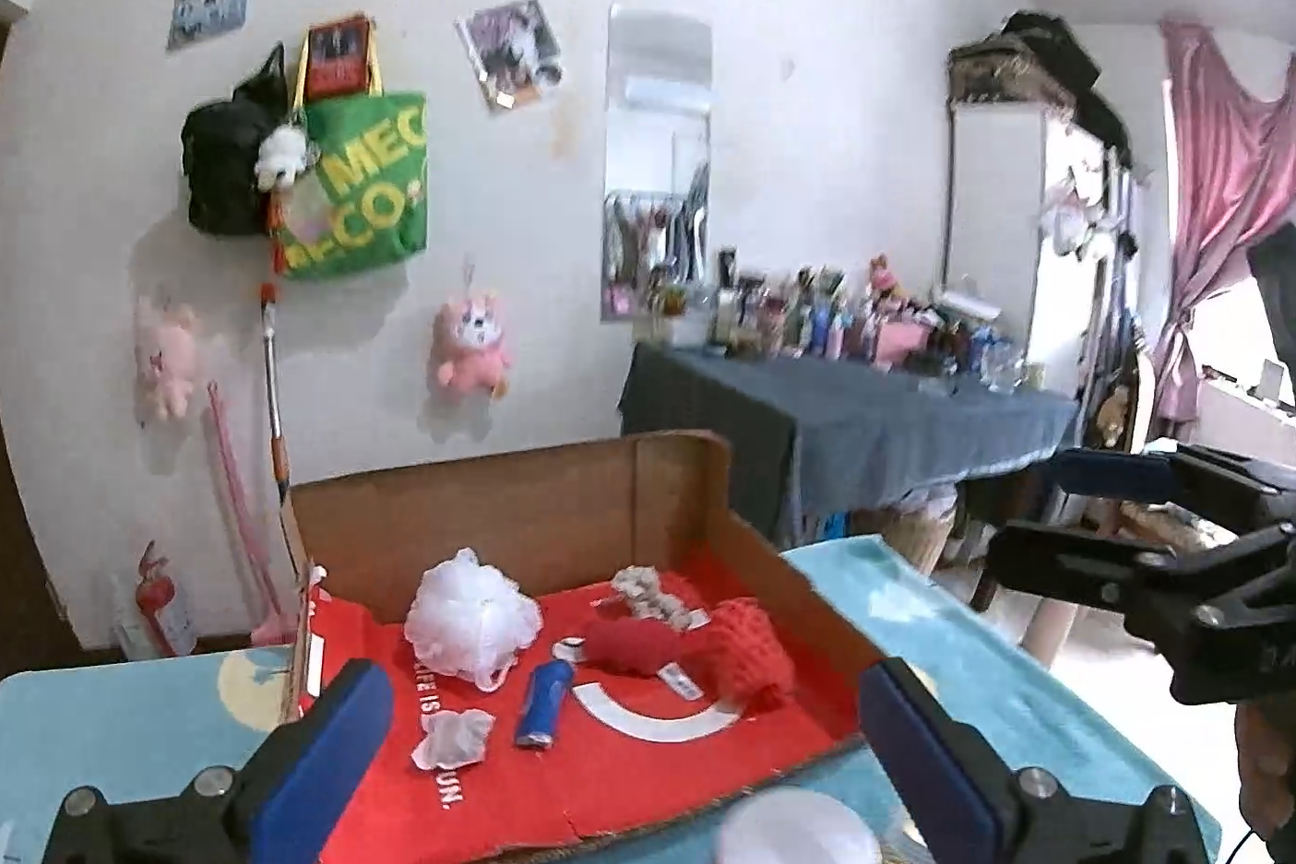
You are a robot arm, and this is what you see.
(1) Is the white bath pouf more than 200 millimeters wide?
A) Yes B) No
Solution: B) No
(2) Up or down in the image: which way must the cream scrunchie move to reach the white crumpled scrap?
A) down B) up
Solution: A) down
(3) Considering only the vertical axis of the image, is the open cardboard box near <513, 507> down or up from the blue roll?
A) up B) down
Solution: A) up
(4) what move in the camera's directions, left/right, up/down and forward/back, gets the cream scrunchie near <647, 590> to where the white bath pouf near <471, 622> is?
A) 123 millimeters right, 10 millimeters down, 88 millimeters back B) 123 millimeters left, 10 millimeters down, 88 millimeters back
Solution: B) 123 millimeters left, 10 millimeters down, 88 millimeters back
